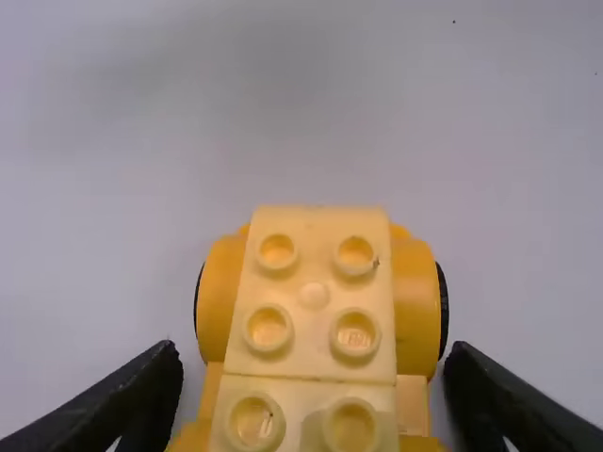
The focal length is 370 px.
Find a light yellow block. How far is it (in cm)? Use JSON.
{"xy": [313, 317], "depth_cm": 7.0}
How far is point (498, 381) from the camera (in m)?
0.070
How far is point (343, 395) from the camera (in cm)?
6.4
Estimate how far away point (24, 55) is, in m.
0.207
